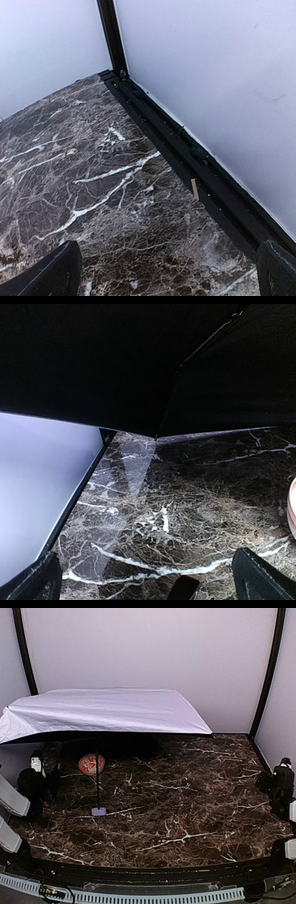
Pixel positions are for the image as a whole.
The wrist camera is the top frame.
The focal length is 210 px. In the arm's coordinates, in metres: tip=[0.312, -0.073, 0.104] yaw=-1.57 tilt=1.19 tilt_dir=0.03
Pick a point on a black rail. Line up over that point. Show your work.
Black rail: at (192, 166)
Where the gripper would land: (178, 279)
Gap right in the image ~ 0.021 m
Gap up in the image ~ 0.135 m
Image right, in the arm's axes = (cos(yaw), sin(yaw)) = (cos(-1.57), sin(-1.57)) = (0.001, -1.000)
Image up, in the arm's axes = (-sin(yaw), cos(yaw)) = (1.000, 0.001)
Move = gap right * image right + gap up * image up = 0.021 * (0.001, -1.000) + 0.135 * (1.000, 0.001) = (0.135, -0.021) m
New position = tip + move = (0.312, -0.073) + (0.135, -0.021) = (0.447, -0.094) m
Length of the move = sqrt(0.135**2 + (-0.021)**2) = 0.137 m
Lined up to begin with (within 0.02 m)? 0.137 >= 0.02, so no
